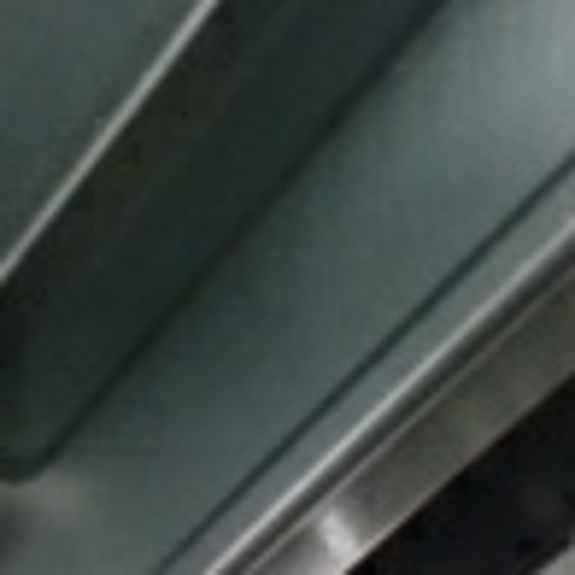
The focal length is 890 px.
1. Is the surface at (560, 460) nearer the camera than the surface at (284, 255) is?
Yep.
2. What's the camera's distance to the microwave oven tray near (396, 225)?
14.1 centimetres.
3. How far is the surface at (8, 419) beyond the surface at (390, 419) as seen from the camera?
6.1 centimetres.
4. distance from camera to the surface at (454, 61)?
13.8 centimetres.
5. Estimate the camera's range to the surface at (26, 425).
19.4 centimetres.
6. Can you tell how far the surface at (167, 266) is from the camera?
17.3 centimetres.
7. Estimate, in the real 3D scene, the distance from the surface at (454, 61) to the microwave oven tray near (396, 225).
2.7 centimetres.
